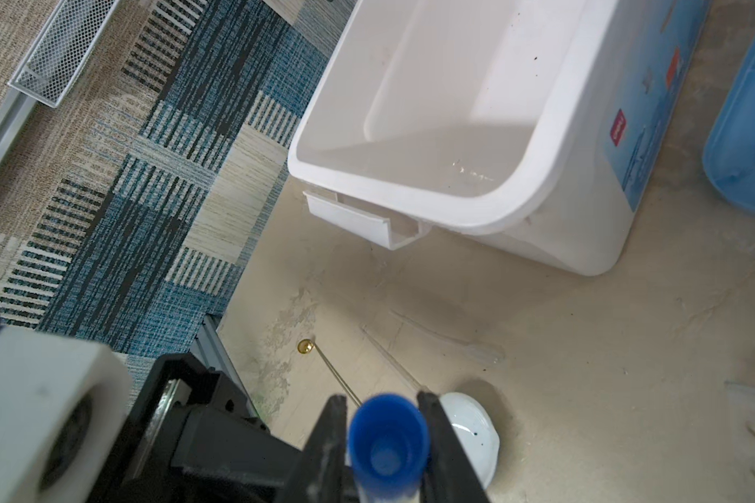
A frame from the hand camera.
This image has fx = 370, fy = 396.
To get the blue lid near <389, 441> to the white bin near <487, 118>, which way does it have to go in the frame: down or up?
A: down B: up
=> B
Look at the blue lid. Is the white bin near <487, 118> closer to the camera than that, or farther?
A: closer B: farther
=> B
